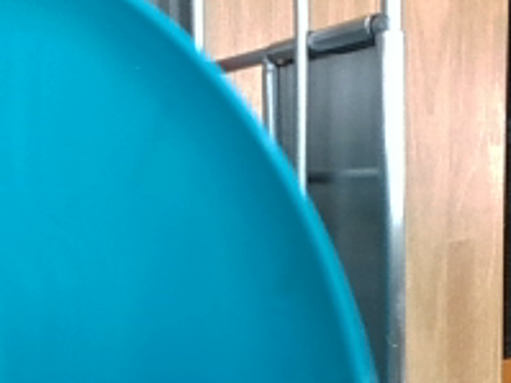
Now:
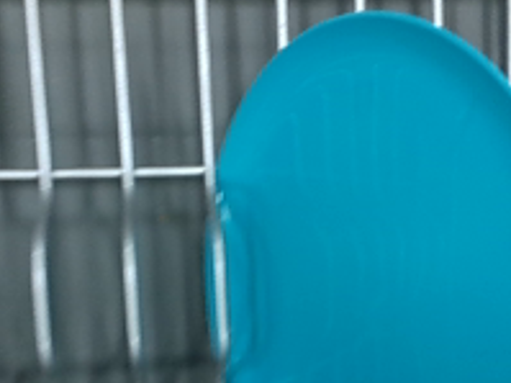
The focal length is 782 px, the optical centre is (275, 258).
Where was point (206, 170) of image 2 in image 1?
out of view
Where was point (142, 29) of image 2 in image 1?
out of view
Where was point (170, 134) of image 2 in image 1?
out of view
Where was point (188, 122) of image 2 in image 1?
out of view
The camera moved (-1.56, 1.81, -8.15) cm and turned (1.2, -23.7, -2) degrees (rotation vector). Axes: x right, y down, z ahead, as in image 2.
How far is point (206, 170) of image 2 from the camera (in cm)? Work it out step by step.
Match in image 1: out of view, so can't triangulate
Depth ≈ 29.9 cm
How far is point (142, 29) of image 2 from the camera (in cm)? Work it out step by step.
Match in image 1: out of view, so can't triangulate
Depth ≈ 31.4 cm
